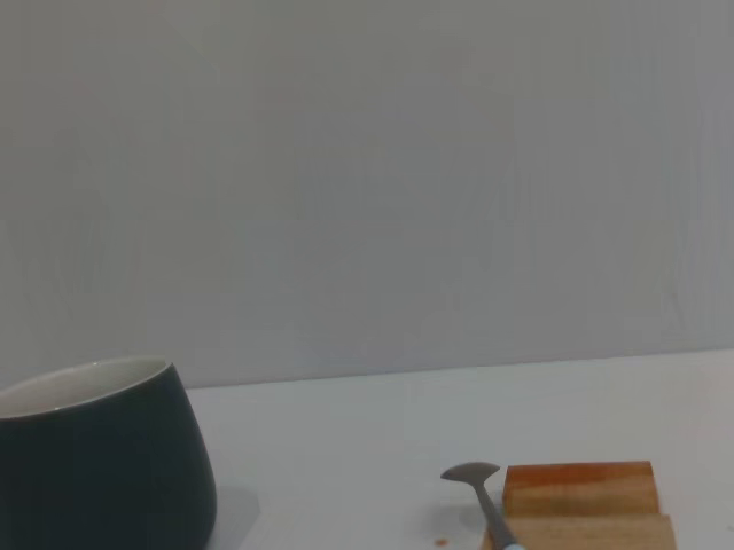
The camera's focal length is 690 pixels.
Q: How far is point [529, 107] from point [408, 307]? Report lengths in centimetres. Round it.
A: That's roughly 17 cm.
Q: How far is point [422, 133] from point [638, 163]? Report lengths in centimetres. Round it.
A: That's roughly 15 cm.
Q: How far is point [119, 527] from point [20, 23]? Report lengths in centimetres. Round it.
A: That's roughly 40 cm.
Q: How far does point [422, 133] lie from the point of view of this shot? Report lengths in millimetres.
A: Somewhere near 504 mm.
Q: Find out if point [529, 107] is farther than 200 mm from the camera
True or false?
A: True.
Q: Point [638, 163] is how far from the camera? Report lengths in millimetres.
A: About 493 mm from the camera.
